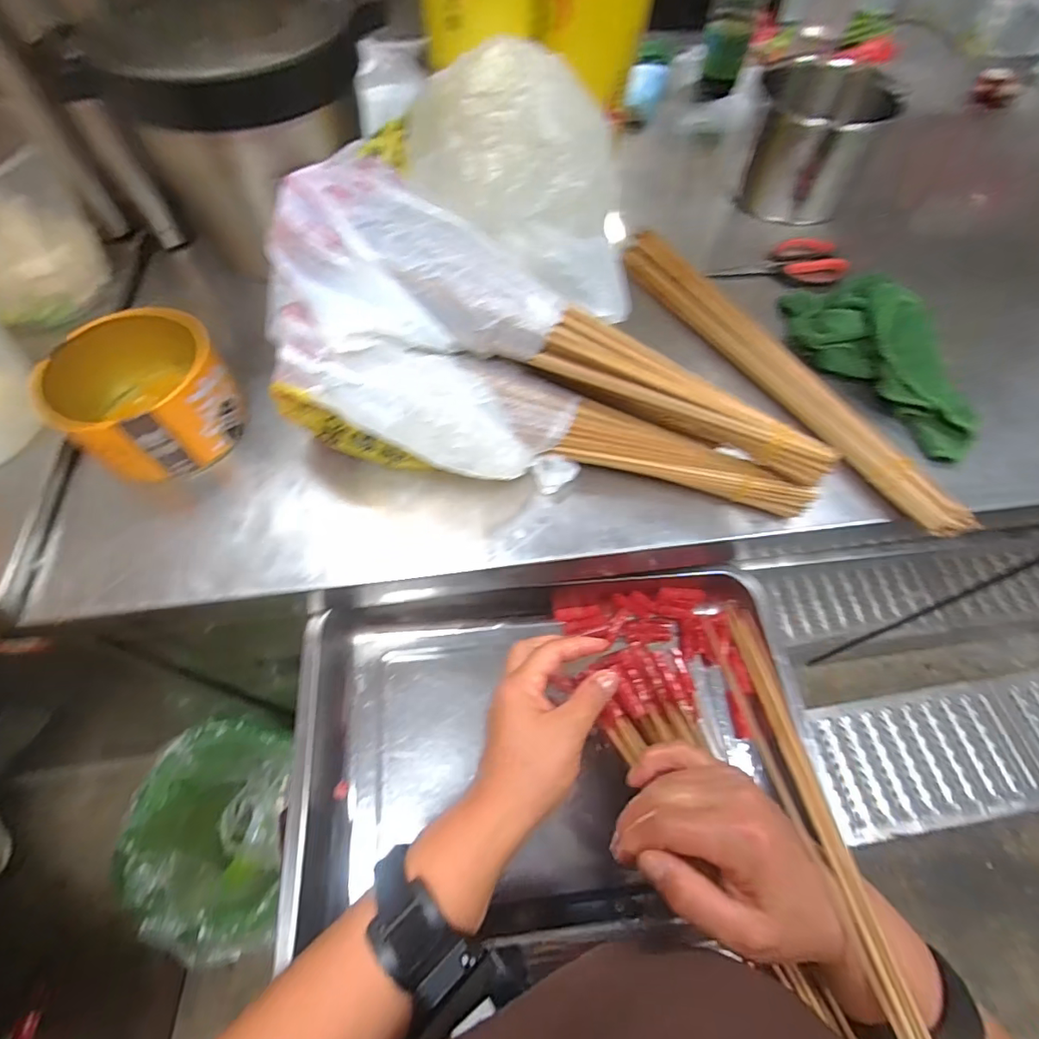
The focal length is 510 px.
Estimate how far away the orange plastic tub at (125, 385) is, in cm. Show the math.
Endpoints: (33, 394), (240, 394)
Physical size ~ 16.3 cm
Size in pixels = 240 - 33 = 207 px
Depth = focal length * physical size / size in pixels = 510 * 16.3 / 207 = 40.2 cm
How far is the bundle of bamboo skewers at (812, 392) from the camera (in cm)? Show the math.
Endpoints: (630, 243), (963, 533)
Physical size ~ 40.2 cm
Size in pixels = sqrt((963 - 630)**2 + (533 - 243)**2) = 442 px
Depth = focal length * physical size / size in pixels = 510 * 40.2 / 442 = 46.4 cm
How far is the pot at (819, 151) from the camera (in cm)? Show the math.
Endpoints: (840, 61), (803, 225)
Physical size ~ 19.2 cm
Size in pixels = sqrt((840 - 803)**2 + (225 - 61)**2) = 168 px
Depth = focal length * physical size / size in pixels = 510 * 19.2 / 168 = 58.3 cm
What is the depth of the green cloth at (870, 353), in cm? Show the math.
Endpoints: (780, 297), (971, 446)
Physical size ~ 21.3 cm
Size in pixels = sqrt((971 - 780)**2 + (446 - 297)**2) = 242 px
Depth = focal length * physical size / size in pixels = 510 * 21.3 / 242 = 44.9 cm
